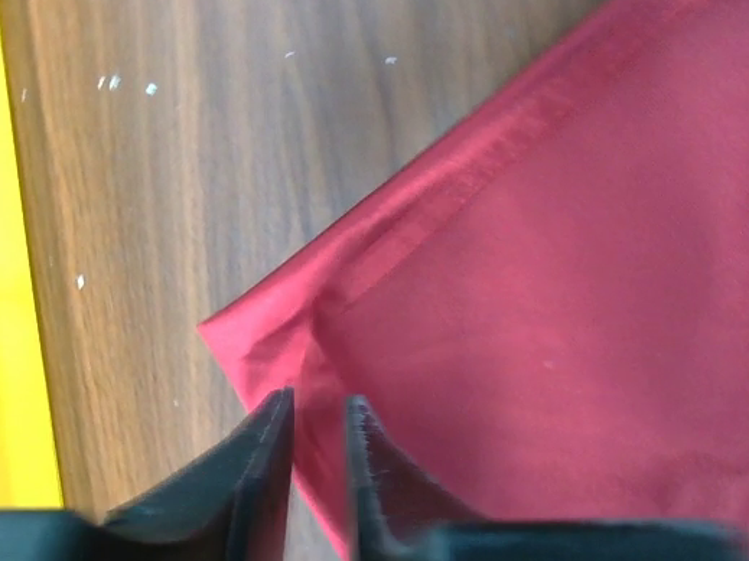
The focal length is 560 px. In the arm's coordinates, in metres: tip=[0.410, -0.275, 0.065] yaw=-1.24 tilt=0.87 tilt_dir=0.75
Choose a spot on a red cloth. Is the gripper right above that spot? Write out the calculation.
Red cloth: pixel (560, 306)
Spot straight below the gripper: (377, 381)
Offset right in the image ≈ 0.056 m
Offset up in the image ≈ 0.026 m
Image right, in the arm's axes = (cos(yaw), sin(yaw)) = (cos(-1.24), sin(-1.24)) = (0.325, -0.946)
Image up, in the arm's axes = (-sin(yaw), cos(yaw)) = (0.946, 0.325)
Move = offset right * image right + offset up * image up = 0.056 * (0.325, -0.946) + 0.026 * (0.946, 0.325) = (0.043, -0.045) m
Goal = tip + move = (0.410, -0.275) + (0.043, -0.045) = (0.453, -0.320) m
Length of the move = sqrt(0.043^2 + (-0.045)^2) = 0.062 m
Lined up (within 0.02 m)? 0.062 >= 0.02, so no
